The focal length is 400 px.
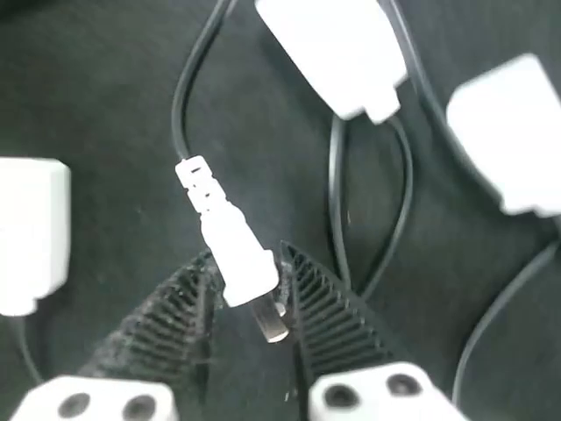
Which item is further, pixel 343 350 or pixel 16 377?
pixel 16 377

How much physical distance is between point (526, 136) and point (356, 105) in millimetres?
59

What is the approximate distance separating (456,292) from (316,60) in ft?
0.37

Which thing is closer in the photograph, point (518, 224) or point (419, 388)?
point (419, 388)

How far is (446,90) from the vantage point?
15.7cm

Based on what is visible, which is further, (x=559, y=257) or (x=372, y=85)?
(x=559, y=257)

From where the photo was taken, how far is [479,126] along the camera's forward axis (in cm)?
14.2

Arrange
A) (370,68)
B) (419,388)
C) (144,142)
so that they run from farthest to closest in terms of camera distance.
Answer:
1. (144,142)
2. (370,68)
3. (419,388)

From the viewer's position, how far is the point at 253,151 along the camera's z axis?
0.16m

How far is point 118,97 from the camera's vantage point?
0.15 meters

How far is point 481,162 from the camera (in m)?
0.15

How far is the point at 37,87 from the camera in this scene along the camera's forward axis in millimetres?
149

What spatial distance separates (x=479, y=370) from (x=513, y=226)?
0.217 feet

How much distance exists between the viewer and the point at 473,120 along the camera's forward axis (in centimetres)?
14.2

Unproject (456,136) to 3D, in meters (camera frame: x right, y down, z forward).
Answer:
(0.068, -0.026, 0.150)

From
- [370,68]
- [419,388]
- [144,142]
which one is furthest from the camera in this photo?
[144,142]

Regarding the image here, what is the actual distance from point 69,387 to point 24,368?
118 millimetres

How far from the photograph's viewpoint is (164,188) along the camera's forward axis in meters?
0.16

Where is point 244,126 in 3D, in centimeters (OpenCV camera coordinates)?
(-1.2, -3.0, 15.5)

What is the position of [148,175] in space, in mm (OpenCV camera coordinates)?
(-50, -11, 157)

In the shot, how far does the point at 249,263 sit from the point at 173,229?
0.167ft

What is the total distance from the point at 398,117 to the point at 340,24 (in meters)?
0.04

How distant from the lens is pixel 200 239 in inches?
6.37
